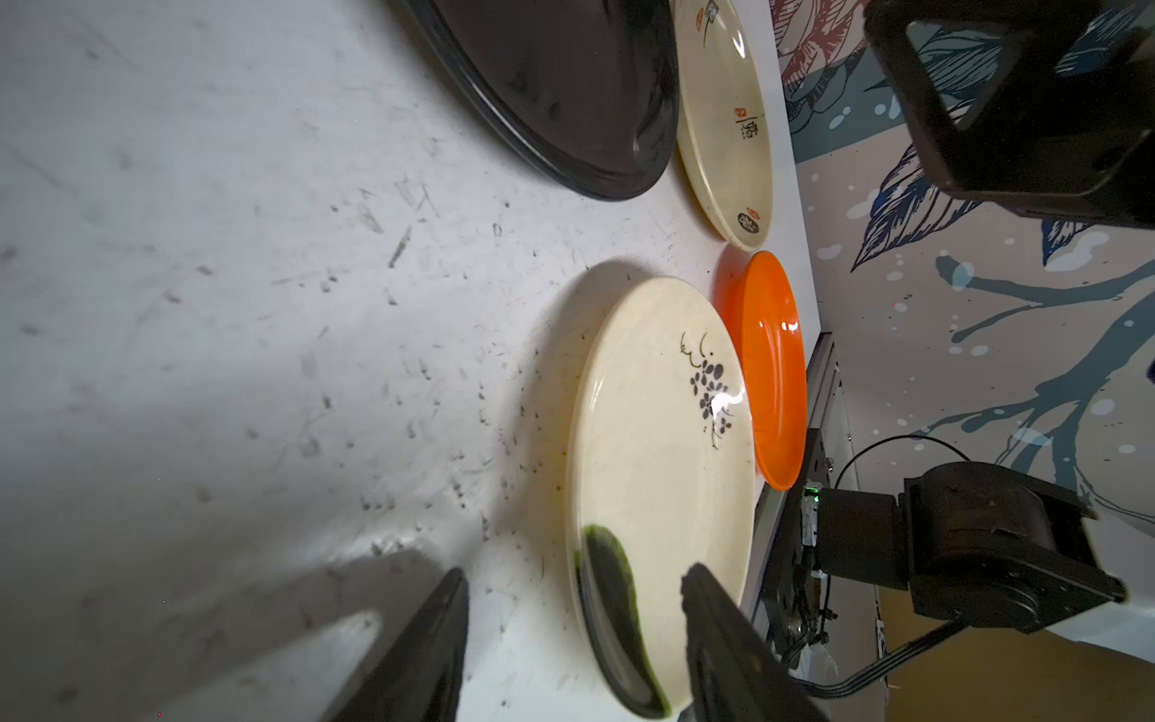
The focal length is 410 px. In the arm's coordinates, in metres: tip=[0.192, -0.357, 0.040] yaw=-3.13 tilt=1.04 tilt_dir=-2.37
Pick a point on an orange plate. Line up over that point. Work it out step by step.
Orange plate: pixel (760, 314)
Spot straight below the gripper: (498, 558)
Error right in the image ≈ 0.219 m
Error up in the image ≈ 0.107 m
Image right, in the arm's axes = (cos(yaw), sin(yaw)) = (cos(-3.13), sin(-3.13)) = (-1.000, -0.012)
Image up, in the arm's axes = (-sin(yaw), cos(yaw)) = (0.012, -1.000)
Move = error right × image right + error up × image up = 0.219 × (-1.000, -0.012) + 0.107 × (0.012, -1.000) = (-0.218, -0.110) m
Target = tip + move = (0.192, -0.357) + (-0.218, -0.110) = (-0.026, -0.467) m
Distance to move = √((-0.218)² + (-0.110)²) = 0.244 m
Lined up before moving (within 0.02 m)? 0.244 ≥ 0.02, so no
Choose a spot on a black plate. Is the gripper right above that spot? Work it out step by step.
Black plate: pixel (563, 68)
Spot straight below the gripper: (498, 558)
Error right in the image ≈ 0.014 m
Error up in the image ≈ 0.149 m
Image right, in the arm's axes = (cos(yaw), sin(yaw)) = (cos(-3.13), sin(-3.13)) = (-1.000, -0.012)
Image up, in the arm's axes = (-sin(yaw), cos(yaw)) = (0.012, -1.000)
Move = error right × image right + error up × image up = 0.014 × (-1.000, -0.012) + 0.149 × (0.012, -1.000) = (-0.012, -0.149) m
Target = tip + move = (0.192, -0.357) + (-0.012, -0.149) = (0.180, -0.506) m
Distance to move = √((-0.012)² + (-0.149)²) = 0.149 m
Lined up (within 0.02 m)? 0.149 ≥ 0.02, so no
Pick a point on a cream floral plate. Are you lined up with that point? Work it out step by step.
Cream floral plate: pixel (663, 500)
Spot straight below the gripper: (498, 558)
Error right in the image ≈ 0.088 m
Error up in the image ≈ 0.004 m
Image right, in the arm's axes = (cos(yaw), sin(yaw)) = (cos(-3.13), sin(-3.13)) = (-1.000, -0.012)
Image up, in the arm's axes = (-sin(yaw), cos(yaw)) = (0.012, -1.000)
Move = error right × image right + error up × image up = 0.088 × (-1.000, -0.012) + 0.004 × (0.012, -1.000) = (-0.088, -0.005) m
Target = tip + move = (0.192, -0.357) + (-0.088, -0.005) = (0.104, -0.362) m
Distance to move = √((-0.088)² + (-0.005)²) = 0.088 m
Lined up (within 0.02 m)? 0.088 ≥ 0.02, so no
